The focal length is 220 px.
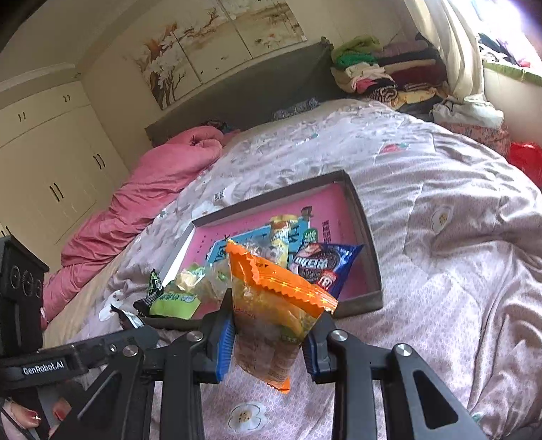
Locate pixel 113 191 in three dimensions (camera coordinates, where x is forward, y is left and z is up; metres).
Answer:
(2.245, 2.004, 0.409)

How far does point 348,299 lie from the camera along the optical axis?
146mm

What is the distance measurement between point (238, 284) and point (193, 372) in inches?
1.64

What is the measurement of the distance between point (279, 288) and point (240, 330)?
3.4 cm

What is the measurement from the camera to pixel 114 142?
90.93 inches

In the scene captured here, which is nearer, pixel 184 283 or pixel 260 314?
pixel 260 314

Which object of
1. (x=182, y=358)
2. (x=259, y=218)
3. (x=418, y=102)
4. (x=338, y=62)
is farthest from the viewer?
(x=338, y=62)

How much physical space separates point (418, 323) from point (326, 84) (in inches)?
81.27

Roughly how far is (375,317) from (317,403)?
0.271 feet

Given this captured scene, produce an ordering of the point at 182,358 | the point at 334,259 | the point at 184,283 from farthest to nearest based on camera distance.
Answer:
the point at 184,283, the point at 334,259, the point at 182,358

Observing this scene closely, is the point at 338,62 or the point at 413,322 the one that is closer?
the point at 413,322

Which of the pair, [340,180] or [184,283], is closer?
[184,283]

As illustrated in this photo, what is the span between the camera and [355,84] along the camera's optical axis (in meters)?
1.311

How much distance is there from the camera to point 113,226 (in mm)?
647

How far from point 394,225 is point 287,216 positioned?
13.9 centimetres

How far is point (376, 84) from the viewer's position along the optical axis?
1226 millimetres

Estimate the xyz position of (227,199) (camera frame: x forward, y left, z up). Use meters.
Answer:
(0.514, 0.105, 0.049)

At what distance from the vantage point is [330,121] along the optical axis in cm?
81.4

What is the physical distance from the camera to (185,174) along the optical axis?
88.1 centimetres

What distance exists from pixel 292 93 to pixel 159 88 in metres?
1.564

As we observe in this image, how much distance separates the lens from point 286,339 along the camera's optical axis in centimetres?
8.3

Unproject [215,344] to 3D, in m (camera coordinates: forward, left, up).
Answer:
(0.070, 0.021, -0.047)

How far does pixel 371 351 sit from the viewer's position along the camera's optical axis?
67mm
